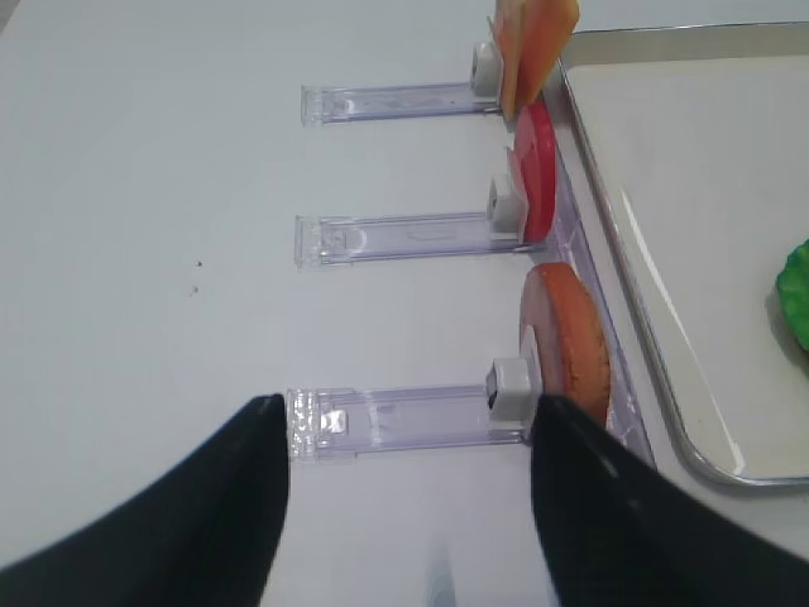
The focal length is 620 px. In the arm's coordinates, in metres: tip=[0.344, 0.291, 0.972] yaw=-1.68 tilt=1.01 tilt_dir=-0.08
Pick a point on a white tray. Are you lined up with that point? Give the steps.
White tray: pixel (692, 114)
Spot straight below the gripper: (431, 600)
Error right in the image ≈ 0.209 m
Error up in the image ≈ 0.326 m
Image right, in the arm's axes = (cos(yaw), sin(yaw)) = (cos(-1.68), sin(-1.68)) = (-0.109, -0.994)
Image up, in the arm's axes = (-sin(yaw), cos(yaw)) = (0.994, -0.109)
Move = error right × image right + error up × image up = 0.209 × (-0.109, -0.994) + 0.326 × (0.994, -0.109) = (0.301, -0.243) m
Target = tip + move = (0.344, 0.291) + (0.301, -0.243) = (0.645, 0.048) m
Length of the move = √(0.301² + (-0.243)²) = 0.387 m
Lined up (within 0.02 m)? 0.387 ≥ 0.02, so no
